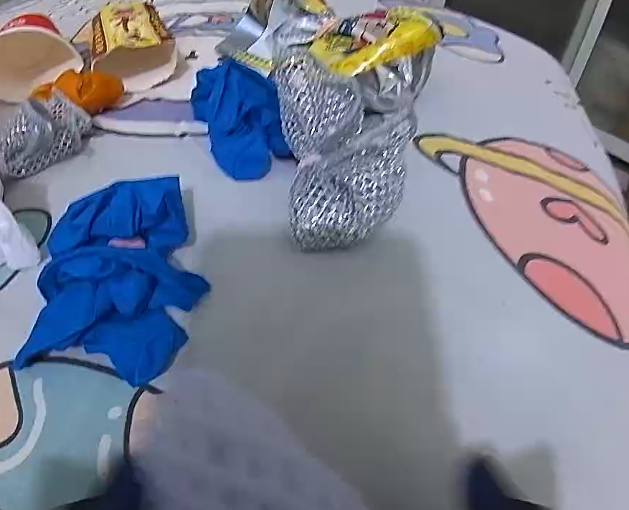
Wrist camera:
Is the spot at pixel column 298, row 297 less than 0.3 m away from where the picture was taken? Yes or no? Yes.
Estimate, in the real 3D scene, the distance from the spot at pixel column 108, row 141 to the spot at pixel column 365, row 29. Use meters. 0.165 m.
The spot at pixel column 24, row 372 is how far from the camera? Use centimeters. 13.1 cm.
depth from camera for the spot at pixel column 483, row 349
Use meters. 0.159 m.
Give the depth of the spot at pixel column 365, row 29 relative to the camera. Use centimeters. 25.0 cm.
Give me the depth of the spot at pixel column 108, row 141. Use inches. 8.9 in.
